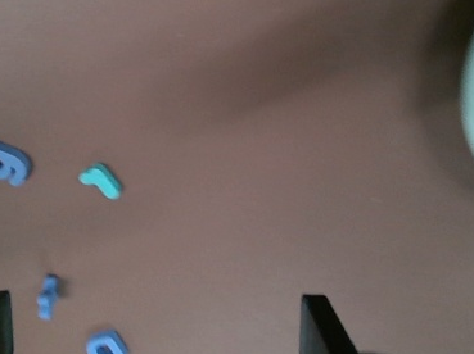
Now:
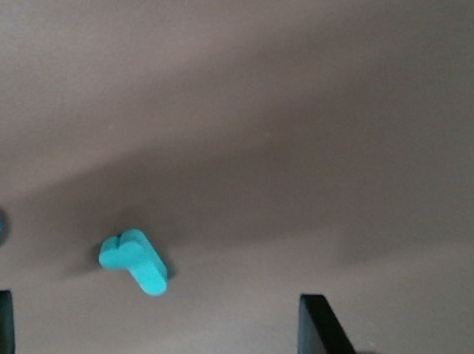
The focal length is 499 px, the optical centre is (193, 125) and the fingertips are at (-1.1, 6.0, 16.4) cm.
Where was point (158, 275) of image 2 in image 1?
[114, 188]
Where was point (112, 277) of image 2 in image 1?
[88, 189]
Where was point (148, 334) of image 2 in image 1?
[114, 223]
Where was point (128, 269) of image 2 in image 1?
[96, 185]
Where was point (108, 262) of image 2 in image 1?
[85, 181]
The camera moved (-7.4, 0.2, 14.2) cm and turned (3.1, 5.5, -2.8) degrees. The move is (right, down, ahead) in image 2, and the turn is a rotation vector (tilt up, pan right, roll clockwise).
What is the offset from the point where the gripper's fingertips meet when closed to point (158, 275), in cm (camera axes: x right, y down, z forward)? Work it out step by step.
Match in image 1: (114, 188)
Lens distortion: small
With the camera's turn undone = (114, 188) rotated by (-3.1, -5.5, 2.8) degrees = (59, 212)
Disparity in x = 59 - 158 = -99 px
Pixels from centre = 59 - 193 = -134 px
Depth = (focal length * move right - pixels from centre * move ahead) / disparity = (499 * (-7.4) - (-134) * 14.2) / (-99) = (-3692.6 - (-1902.8)) / (-99) = -1789.8 / (-99) = 18.1 cm
Right of the camera = (x - centre x) * depth / focal length = (158 - 193) * 18.1 / 499 = -1.3 cm
Down from the camera = (y - centre y) * depth / focal length = (275 - 125) * 18.1 / 499 = 5.4 cm
From the fingertips = (right, down, depth) - fingertips = (-1.3, 5.4, 18.1) - (-1.1, 6.0, 16.4) = (-0.2, -0.6, 1.7) cm
Between the fingers? no
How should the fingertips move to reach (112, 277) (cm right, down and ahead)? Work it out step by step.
Match in image 1: (88, 189)
Lens distortion: small
With the camera's turn undone = (88, 189) rotated by (-3.1, -5.5, 2.8) degrees = (32, 212)
Disparity in x = 32 - 112 = -80 px
Pixels from centre = 32 - 193 = -161 px
Depth = (focal length * move right - pixels from centre * move ahead) / disparity = (499 * (-7.4) - (-161) * 14.2) / (-80) = (-3692.6 - (-2286.2)) / (-80) = -1406.4 / (-80) = 17.6 cm
Right of the camera = (x - centre x) * depth / focal length = (112 - 193) * 17.6 / 499 = -2.9 cm
Down from the camera = (y - centre y) * depth / focal length = (277 - 125) * 17.6 / 499 = 5.4 cm
From the fingertips = (right, down, depth) - fingertips = (-2.9, 5.4, 17.6) - (-1.1, 6.0, 16.4) = (-1.8, -0.6, 1.2) cm
Between the fingers? maybe
